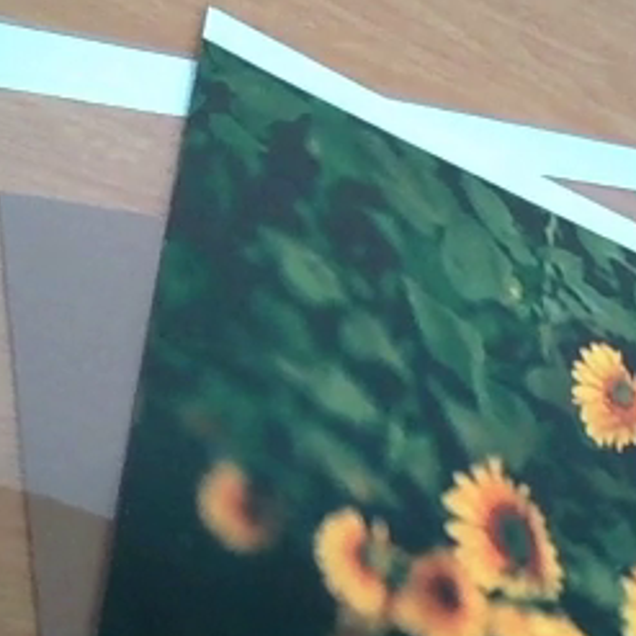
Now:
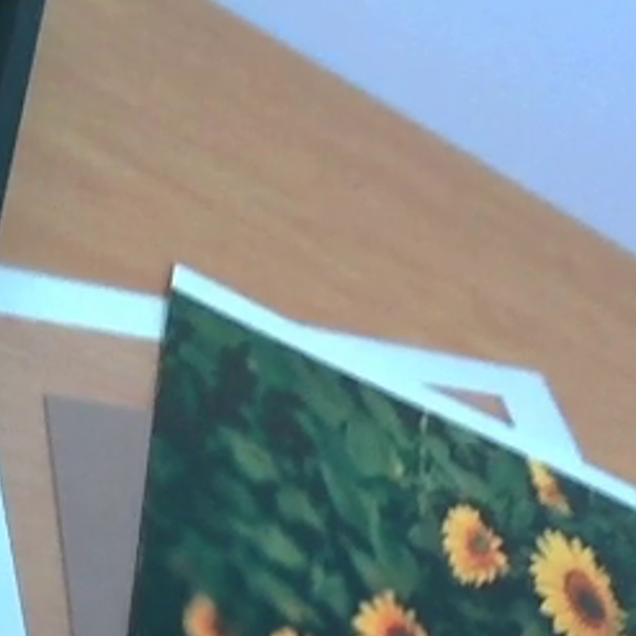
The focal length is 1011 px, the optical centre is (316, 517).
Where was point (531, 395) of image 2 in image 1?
out of view
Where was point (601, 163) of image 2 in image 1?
out of view
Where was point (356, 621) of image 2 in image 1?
[448, 499]
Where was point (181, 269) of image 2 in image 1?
[217, 15]
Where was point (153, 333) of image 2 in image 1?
[170, 105]
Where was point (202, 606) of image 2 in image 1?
[226, 478]
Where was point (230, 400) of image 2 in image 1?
[280, 193]
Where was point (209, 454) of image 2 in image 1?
[247, 266]
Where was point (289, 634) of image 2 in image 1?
[352, 517]
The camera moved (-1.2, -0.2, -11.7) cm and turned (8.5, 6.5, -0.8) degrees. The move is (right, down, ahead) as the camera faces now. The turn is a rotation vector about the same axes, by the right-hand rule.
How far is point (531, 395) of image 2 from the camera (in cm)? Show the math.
Match in image 1: out of view, so can't triangulate
Estimated depth ≈ 59.7 cm
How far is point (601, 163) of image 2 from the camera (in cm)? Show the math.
Match in image 1: out of view, so can't triangulate
Estimated depth ≈ 74.1 cm
